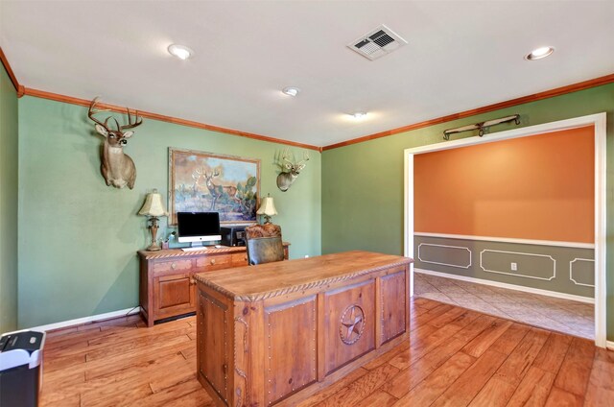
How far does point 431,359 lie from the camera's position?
2367 mm

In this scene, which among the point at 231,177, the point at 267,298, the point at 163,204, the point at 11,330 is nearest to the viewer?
the point at 267,298

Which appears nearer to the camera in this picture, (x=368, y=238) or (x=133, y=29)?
(x=133, y=29)

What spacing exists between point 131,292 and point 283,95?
9.79ft

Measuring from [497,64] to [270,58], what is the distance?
1910mm

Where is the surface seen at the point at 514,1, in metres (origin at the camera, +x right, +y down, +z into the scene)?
(1.22, -1.18, 1.62)

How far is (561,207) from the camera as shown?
13.2 ft

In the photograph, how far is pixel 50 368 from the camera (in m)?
2.24

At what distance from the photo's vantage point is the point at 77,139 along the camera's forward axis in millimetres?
3070

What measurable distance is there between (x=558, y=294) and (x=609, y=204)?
2095mm

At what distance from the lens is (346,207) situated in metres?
5.04

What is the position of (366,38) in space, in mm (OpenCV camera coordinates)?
(425, -1167, 1958)

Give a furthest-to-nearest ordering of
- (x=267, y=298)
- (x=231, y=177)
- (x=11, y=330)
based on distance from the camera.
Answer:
(x=231, y=177), (x=11, y=330), (x=267, y=298)

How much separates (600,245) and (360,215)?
2864 mm

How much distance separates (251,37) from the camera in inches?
77.1

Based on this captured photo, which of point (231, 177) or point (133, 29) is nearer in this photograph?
point (133, 29)

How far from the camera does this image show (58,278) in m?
2.97

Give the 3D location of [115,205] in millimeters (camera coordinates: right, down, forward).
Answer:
(-2290, 29, 3303)

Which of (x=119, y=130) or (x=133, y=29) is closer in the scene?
(x=133, y=29)

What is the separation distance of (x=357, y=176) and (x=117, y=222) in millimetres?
3576

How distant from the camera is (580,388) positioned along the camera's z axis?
199cm

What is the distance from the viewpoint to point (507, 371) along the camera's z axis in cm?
220

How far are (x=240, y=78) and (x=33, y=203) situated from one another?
2490 millimetres
